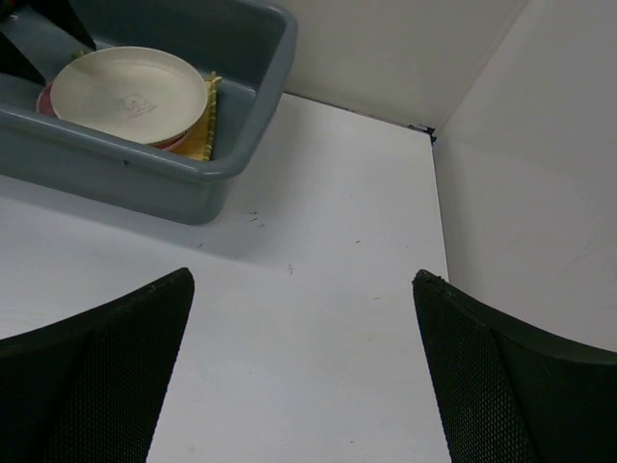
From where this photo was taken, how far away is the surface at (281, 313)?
About 0.455 meters

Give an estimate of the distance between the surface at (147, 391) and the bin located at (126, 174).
About 0.342 meters

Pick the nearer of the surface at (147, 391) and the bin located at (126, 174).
The surface at (147, 391)

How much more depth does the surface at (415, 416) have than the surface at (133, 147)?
About 0.072 meters

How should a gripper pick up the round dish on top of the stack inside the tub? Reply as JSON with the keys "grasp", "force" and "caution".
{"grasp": "pinch the rim from above", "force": "gentle but firm", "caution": "lift it clear of the tub's sides and avoid disturbing the item underneath"}

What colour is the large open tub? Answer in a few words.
Blue-grey

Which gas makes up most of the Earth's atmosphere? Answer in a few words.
Nitrogen

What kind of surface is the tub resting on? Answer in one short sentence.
The tub rests on a plain white surface with a few small dark marks.

